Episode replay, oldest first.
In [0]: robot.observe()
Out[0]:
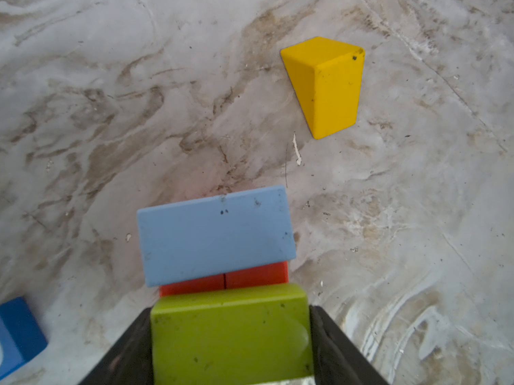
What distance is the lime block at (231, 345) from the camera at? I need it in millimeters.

84 millimeters

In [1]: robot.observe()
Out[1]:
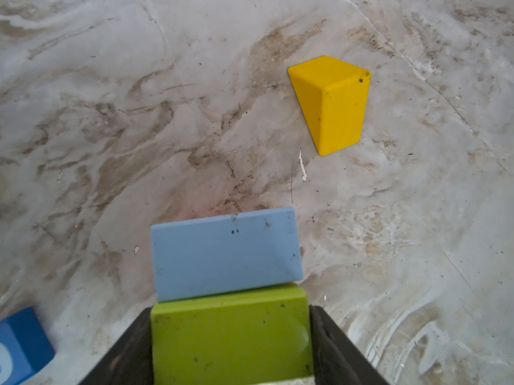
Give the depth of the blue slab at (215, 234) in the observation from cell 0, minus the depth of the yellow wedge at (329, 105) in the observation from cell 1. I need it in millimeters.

-35 millimeters

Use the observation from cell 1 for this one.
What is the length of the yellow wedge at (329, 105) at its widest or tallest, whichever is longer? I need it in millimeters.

56 millimeters

